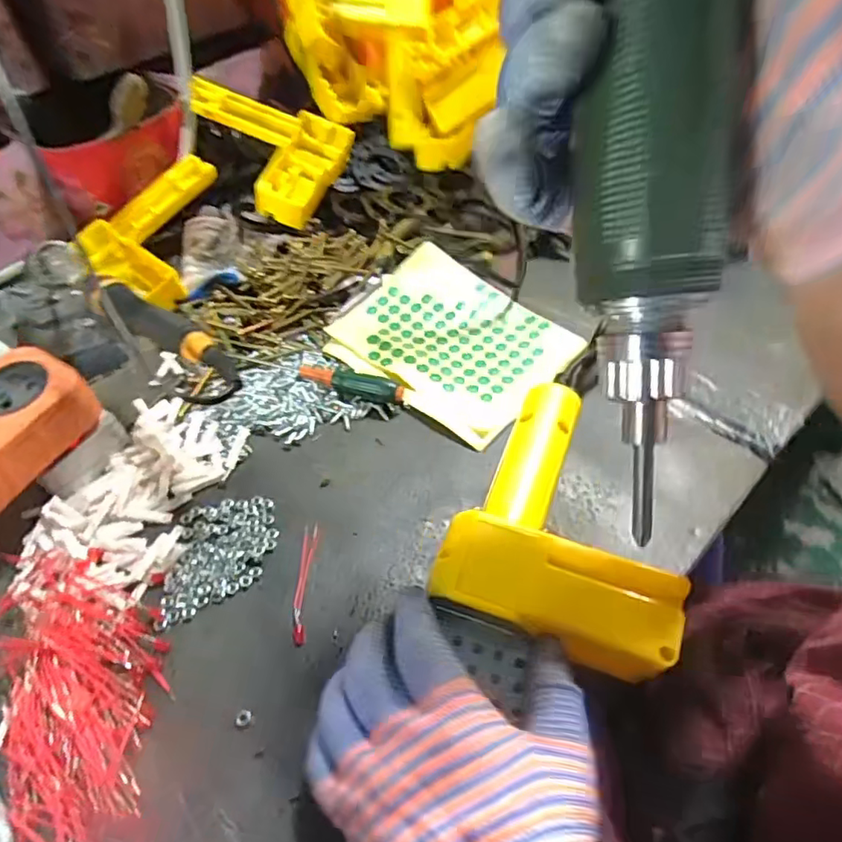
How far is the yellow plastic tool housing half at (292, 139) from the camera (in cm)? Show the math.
Endpoints: (190, 99), (349, 158)
Real size ≈ 14.9 cm
Apparent size = √((349 − 190)² + (158 − 99)²) = 170 px
Focal length ≈ 570 px
Depth = focal length × real size ÷ apparent size = 570 × 14.9 ÷ 170 = 50.0 cm
